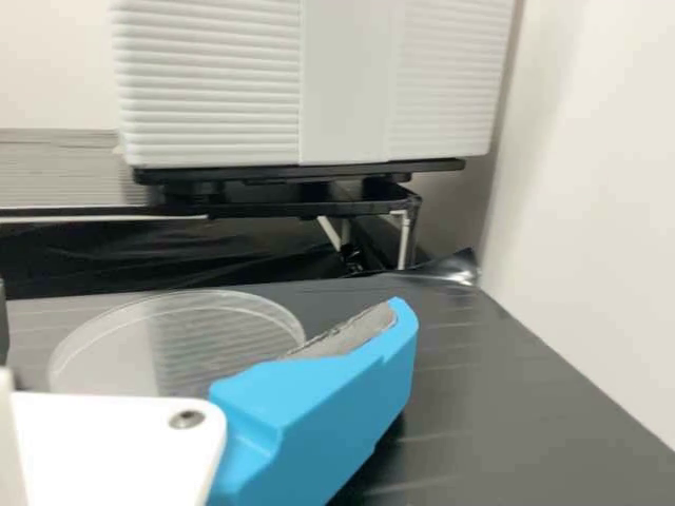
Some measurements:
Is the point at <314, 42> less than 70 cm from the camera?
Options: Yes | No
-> Yes
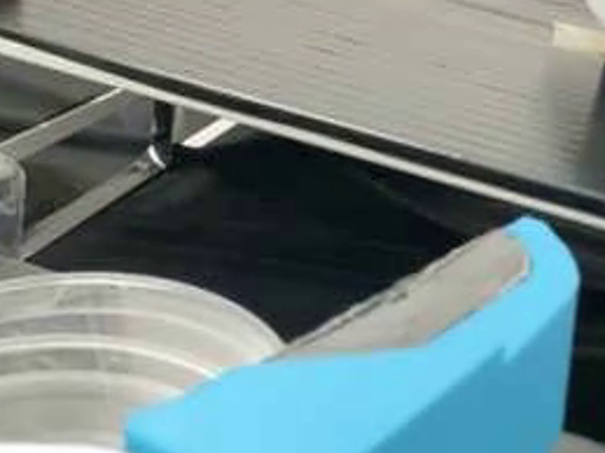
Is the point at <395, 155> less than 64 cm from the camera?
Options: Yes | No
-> Yes
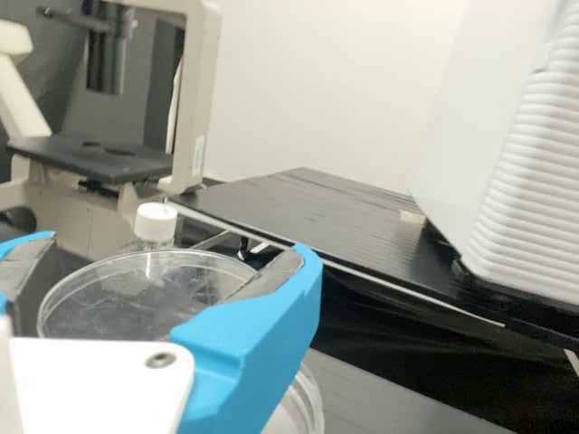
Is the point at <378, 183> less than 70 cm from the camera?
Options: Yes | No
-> No
